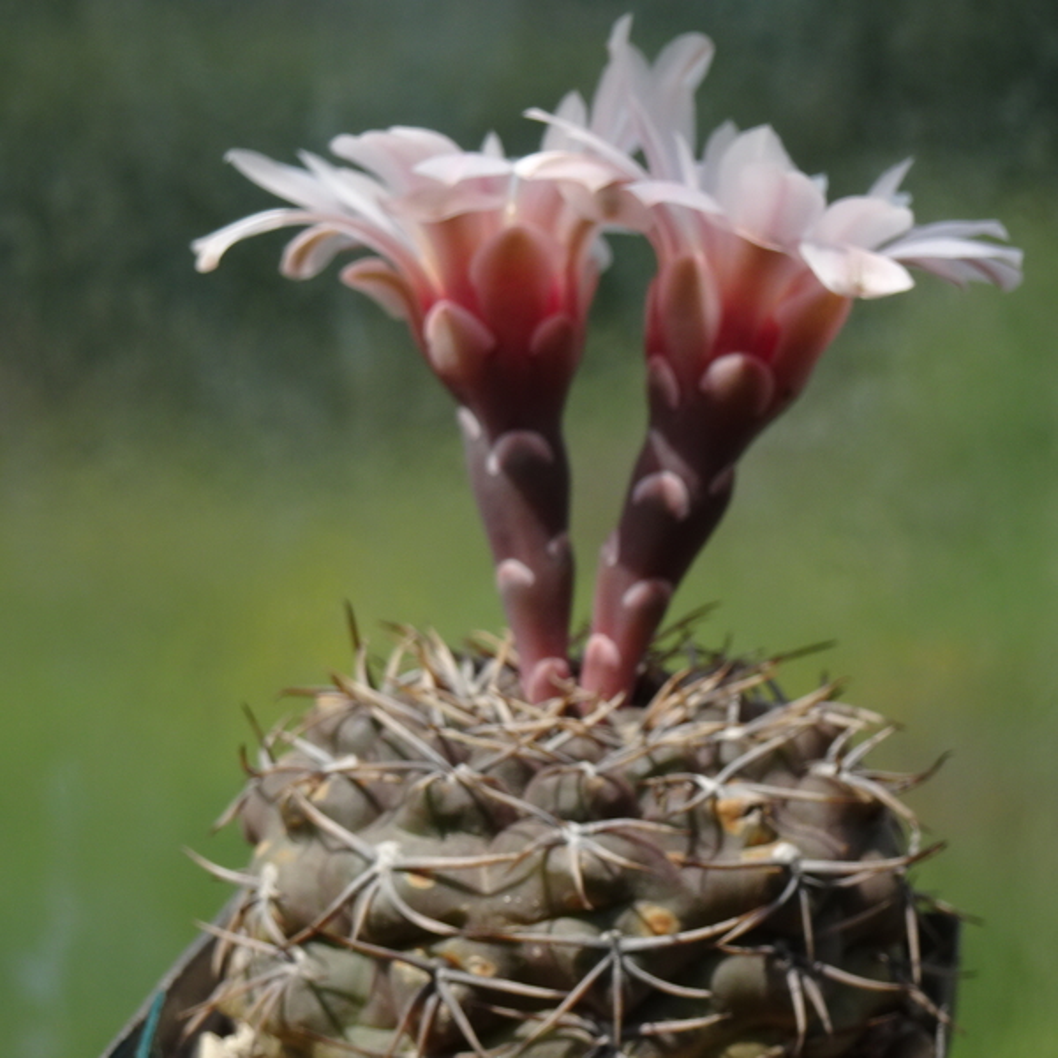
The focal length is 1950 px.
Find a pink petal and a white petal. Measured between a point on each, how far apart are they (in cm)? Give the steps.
Pink petal: at (685, 316), depth ≈ 15.0 cm
White petal: at (961, 260), depth ≈ 15.5 cm
Difference in the image plane ≈ 2.3 cm
Depth difference = 15.5 − 15.0 = 0.5 cm
Total distance = √(difference in the image plane² + depth difference²) = √(2.3² + 0.5²) = 2.4 cm
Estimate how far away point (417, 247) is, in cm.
15.5
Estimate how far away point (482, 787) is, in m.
0.14
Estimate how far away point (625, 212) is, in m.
0.14
